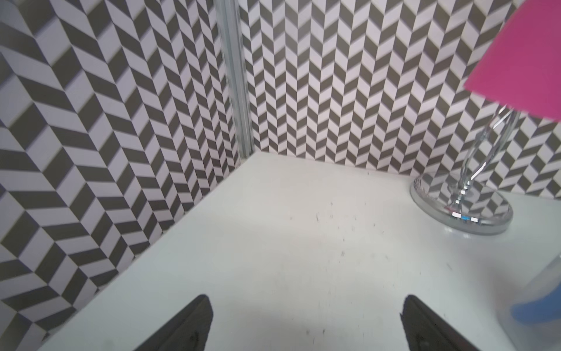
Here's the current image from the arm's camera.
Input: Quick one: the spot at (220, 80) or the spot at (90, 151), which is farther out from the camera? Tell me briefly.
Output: That would be the spot at (220, 80).
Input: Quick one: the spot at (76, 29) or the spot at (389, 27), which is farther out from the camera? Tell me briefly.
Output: That would be the spot at (389, 27).
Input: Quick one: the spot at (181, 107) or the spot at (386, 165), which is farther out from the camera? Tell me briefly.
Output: That would be the spot at (386, 165).
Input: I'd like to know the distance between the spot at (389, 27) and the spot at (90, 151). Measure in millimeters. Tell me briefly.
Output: The distance is about 457 mm.
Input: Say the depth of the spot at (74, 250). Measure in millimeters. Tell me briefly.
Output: About 208 mm.
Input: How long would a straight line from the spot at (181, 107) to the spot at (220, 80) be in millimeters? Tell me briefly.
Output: That's roughly 110 mm.
